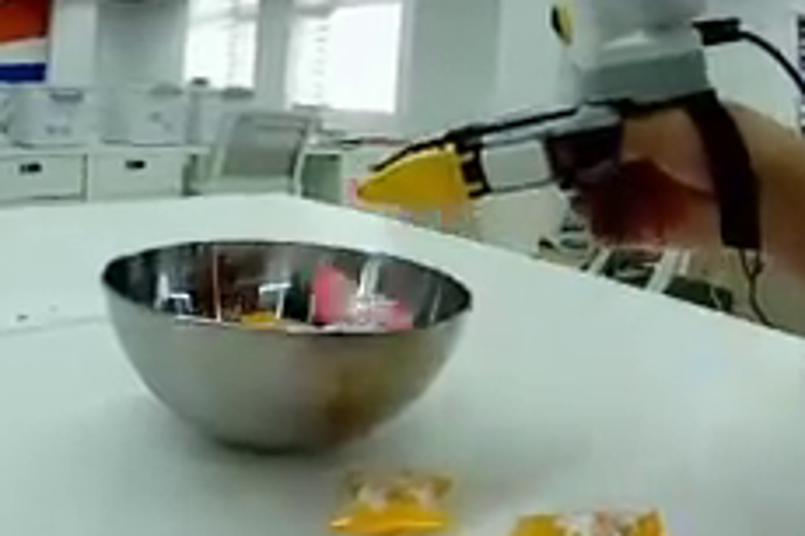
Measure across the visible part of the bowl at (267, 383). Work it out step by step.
Actual size ~ 15.6 cm
Opposite edges: (124, 346), (453, 346)
Size in the image = 453 - 124 = 329 px
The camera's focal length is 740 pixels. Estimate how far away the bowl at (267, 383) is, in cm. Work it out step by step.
Depth = focal length * actual size / size in the image = 740 * 15.6 / 329 = 35.1 cm
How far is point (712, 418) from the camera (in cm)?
48.6
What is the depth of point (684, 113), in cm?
31.2
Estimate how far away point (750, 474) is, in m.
0.40
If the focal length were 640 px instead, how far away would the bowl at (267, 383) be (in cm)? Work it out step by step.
Depth = focal length * actual size / size in the image = 640 * 15.6 / 329 = 30.3 cm
